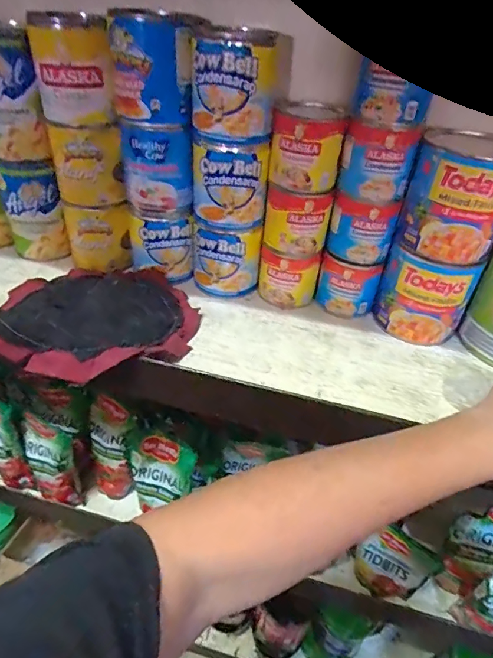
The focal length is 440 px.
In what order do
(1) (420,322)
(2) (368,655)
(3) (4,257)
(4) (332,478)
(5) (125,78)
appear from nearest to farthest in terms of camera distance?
(4) (332,478) → (5) (125,78) → (1) (420,322) → (3) (4,257) → (2) (368,655)

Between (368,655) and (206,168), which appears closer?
(206,168)

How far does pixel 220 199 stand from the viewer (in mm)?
406

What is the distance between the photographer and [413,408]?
0.364 metres

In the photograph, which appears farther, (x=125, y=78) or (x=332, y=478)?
(x=125, y=78)

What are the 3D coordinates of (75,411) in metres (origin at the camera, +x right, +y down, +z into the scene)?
(-0.225, 0.109, 0.576)

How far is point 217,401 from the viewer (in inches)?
14.67

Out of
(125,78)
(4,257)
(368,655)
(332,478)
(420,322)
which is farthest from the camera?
(368,655)

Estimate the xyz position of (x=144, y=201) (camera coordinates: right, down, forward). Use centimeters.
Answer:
(-10.1, -12.6, 43.1)

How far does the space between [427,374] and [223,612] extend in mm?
262

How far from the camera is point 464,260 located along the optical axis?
0.378 metres

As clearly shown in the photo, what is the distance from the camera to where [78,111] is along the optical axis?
0.403 metres

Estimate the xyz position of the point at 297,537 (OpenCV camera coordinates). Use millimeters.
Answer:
(29, 117, 245)

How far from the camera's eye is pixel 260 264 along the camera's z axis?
47.2 centimetres

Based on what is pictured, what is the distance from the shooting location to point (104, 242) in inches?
18.65

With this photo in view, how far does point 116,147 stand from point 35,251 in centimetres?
16.2

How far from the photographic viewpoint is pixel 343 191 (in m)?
0.399

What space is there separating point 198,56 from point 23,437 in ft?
1.529

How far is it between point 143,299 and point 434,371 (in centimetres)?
28.4

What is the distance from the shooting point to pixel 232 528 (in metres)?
0.239

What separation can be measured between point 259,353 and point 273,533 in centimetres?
19.1

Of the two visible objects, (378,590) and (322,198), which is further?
(378,590)

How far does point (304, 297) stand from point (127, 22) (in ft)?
0.945
